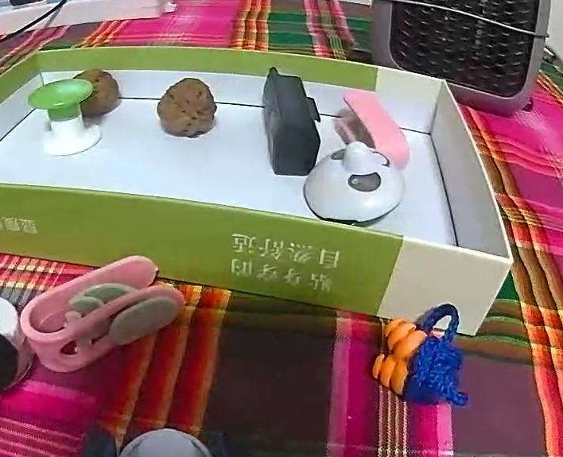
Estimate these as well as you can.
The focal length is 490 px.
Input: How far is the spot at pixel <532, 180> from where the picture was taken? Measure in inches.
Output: ~10.0 inches
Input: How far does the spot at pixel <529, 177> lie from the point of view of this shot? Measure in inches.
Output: ~10.0 inches
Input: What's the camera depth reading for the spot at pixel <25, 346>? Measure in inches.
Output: ~5.1 inches
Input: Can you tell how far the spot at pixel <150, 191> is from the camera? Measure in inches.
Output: ~8.1 inches
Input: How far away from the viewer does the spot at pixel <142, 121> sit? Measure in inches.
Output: ~10.1 inches
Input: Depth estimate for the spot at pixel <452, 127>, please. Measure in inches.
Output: ~8.9 inches
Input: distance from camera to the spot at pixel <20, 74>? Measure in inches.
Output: ~9.9 inches
